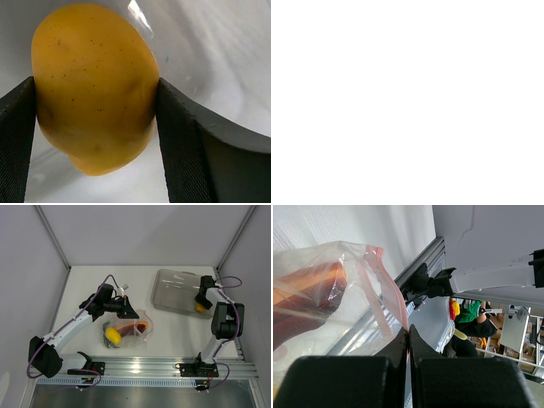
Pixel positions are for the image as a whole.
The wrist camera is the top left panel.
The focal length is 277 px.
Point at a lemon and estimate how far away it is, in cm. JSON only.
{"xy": [94, 110], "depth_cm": 12.5}
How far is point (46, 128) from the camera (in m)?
0.138
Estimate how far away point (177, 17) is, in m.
0.167
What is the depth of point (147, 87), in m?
0.133
